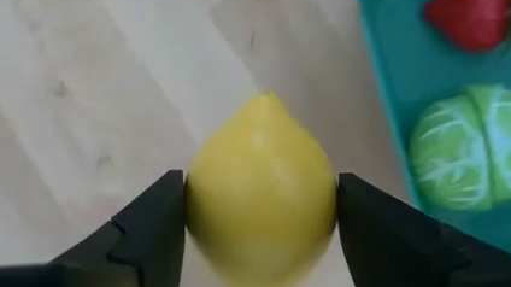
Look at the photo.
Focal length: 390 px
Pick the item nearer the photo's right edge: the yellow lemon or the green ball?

The green ball

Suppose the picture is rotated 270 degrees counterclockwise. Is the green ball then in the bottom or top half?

Bottom

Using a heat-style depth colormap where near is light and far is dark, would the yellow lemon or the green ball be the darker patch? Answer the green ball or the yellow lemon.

The green ball

